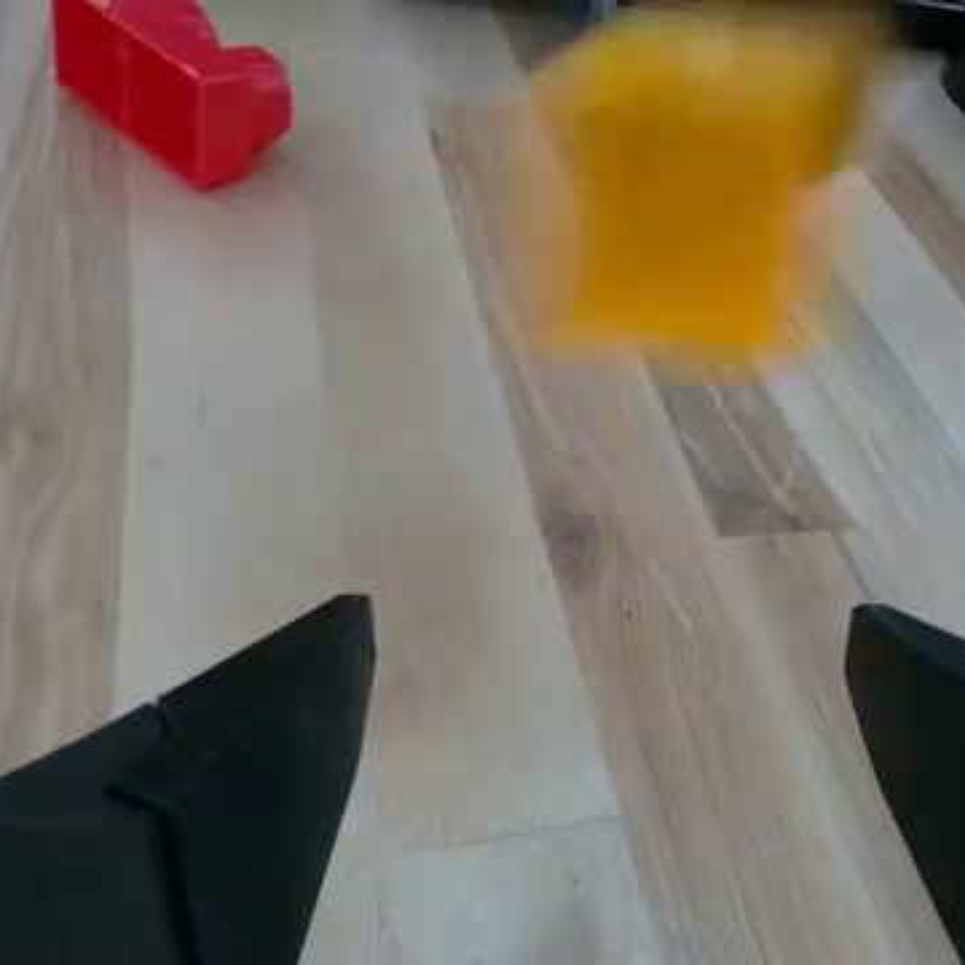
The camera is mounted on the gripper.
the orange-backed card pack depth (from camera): 0.090 m
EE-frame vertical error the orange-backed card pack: up by 0.061 m
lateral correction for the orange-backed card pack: right by 0.007 m
